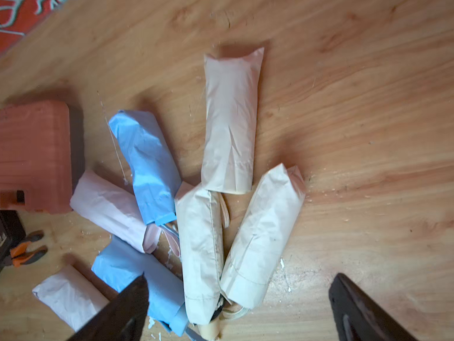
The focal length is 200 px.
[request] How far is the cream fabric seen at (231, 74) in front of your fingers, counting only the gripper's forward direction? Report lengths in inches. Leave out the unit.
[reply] 7.9
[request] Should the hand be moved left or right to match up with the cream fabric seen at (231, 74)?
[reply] left
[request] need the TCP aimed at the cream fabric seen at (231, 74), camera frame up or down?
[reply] up
